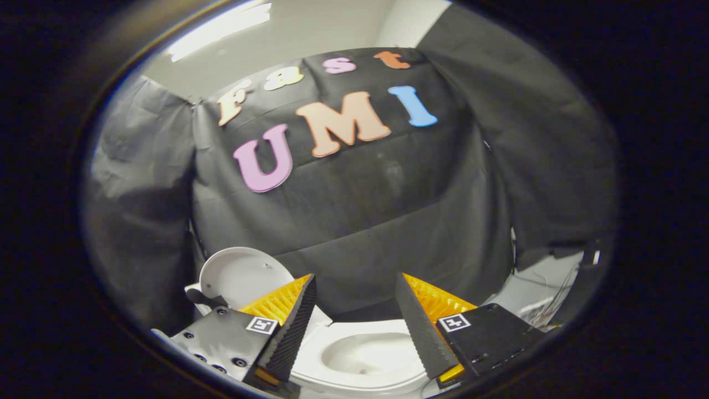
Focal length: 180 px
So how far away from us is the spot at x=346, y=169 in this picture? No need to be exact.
Roughly 0.70 metres.

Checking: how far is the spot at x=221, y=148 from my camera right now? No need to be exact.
Roughly 0.69 metres.

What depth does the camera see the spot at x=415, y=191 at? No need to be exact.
Roughly 0.71 metres.

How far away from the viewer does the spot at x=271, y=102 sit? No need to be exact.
Roughly 0.69 metres.

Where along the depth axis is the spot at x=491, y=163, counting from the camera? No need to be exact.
Roughly 0.75 metres.

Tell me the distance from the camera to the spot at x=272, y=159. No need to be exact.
Roughly 0.70 metres.

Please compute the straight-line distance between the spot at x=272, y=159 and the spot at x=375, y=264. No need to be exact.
Roughly 0.66 metres.

